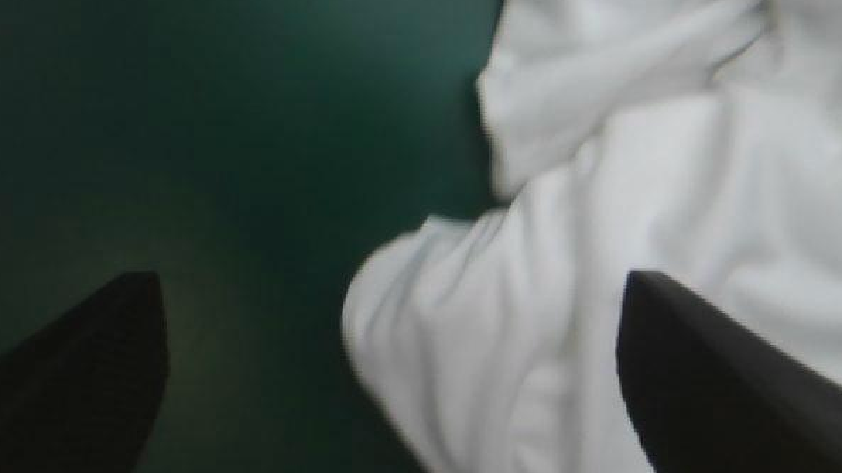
L/R of the cloth at pixel (666, 78) w.r.t. gripper: right
the cloth at pixel (666, 78) distance from viewpoint: 9.8 in
